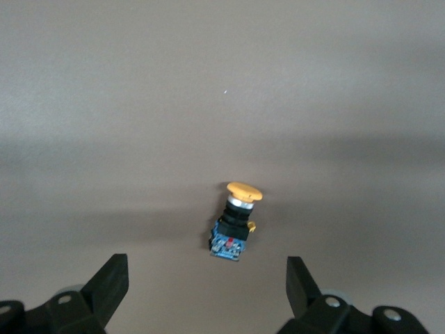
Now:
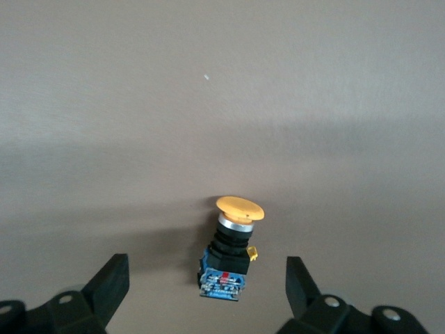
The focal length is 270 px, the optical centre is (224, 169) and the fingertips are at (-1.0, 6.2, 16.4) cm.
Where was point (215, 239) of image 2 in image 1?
[225, 213]
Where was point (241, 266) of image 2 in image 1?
[242, 234]
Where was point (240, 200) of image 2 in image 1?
[245, 185]
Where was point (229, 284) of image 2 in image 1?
[233, 248]
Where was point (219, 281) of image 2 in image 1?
[225, 245]
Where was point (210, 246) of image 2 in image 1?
[220, 218]
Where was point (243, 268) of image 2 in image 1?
[244, 236]
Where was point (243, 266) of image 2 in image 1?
[244, 234]
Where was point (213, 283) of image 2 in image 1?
[221, 246]
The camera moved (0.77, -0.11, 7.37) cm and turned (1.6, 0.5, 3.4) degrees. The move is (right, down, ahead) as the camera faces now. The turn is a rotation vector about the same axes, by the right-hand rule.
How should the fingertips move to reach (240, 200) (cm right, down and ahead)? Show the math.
Same point in image 1: (245, 185)
Lens distortion: small
Corrected for the turn = (245, 185) rotated by (-1.6, -0.5, -3.4) degrees = (244, 191)
Shift in y = 191 - 200 = -9 px, too small to triangulate
Depth by eye: about 22.2 cm
Right of the camera = (x - centre x) * depth / focal length = (240 - 224) * 22.2 / 270 = 1.3 cm
Down from the camera = (y - centre y) * depth / focal length = (200 - 169) * 22.2 / 270 = 2.5 cm
From the fingertips = (right, down, depth) - fingertips = (1.3, 2.5, 22.2) - (-1.0, 6.2, 16.4) = (2.3, -3.7, 5.8) cm
Is that point where the fingertips would close? no
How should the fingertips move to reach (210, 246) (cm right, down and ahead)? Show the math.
Same point in image 1: (220, 218)
Lens distortion: small
Corrected for the turn = (220, 218) rotated by (-1.6, -0.5, -3.4) degrees = (221, 226)
Shift in y = 226 - 246 = -20 px
Pixels from centre = 226 - 169 = 57 px
Depth = (focal length * move down - pixels from centre * move ahead) / shift = (270 * (-0.11) - 57 * 7.37) / (-20) = (-29.7 - 420.09) / (-20) = -449.79 / (-20) = 22.5 cm
Right of the camera = (x - centre x) * depth / focal length = (210 - 224) * 22.5 / 270 = -1.2 cm
Down from the camera = (y - centre y) * depth / focal length = (246 - 169) * 22.5 / 270 = 6.4 cm
From the fingertips = (right, down, depth) - fingertips = (-1.2, 6.4, 22.5) - (-1.0, 6.2, 16.4) = (-0.2, 0.2, 6.1) cm
Is that point where the fingertips would close? no
